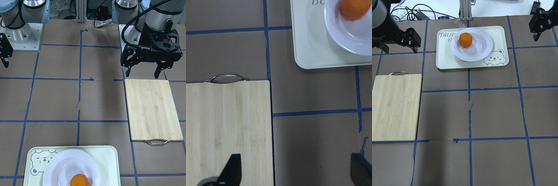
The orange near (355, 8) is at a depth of 0.435 m.
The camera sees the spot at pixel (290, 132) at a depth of 0.480 m.
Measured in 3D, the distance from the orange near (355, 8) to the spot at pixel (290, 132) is 0.350 m.
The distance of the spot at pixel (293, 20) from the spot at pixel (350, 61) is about 0.193 m.
